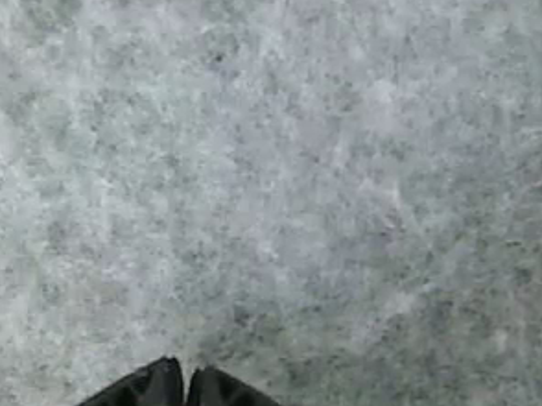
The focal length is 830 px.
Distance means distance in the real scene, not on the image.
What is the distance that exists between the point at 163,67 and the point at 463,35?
0.053m

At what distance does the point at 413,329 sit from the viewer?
5.68 inches

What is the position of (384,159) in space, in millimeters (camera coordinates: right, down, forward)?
(20, -8, 148)

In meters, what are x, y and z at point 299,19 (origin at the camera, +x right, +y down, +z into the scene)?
(0.005, -0.032, 0.151)

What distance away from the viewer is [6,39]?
0.479 ft

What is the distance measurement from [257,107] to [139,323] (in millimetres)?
43

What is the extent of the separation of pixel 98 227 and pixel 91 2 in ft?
0.131

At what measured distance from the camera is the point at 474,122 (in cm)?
15.0

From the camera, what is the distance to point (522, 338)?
0.477 feet

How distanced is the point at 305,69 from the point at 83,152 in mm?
41

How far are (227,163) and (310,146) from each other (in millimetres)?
15

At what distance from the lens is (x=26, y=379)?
0.454ft

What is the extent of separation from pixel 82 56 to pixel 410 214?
0.064 meters

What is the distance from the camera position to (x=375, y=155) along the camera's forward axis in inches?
5.84

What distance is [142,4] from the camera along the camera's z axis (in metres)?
0.149

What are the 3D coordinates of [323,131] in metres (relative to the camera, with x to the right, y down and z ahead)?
(0.009, -0.012, 0.147)

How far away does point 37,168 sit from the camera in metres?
0.144

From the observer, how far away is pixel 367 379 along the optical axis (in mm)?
143
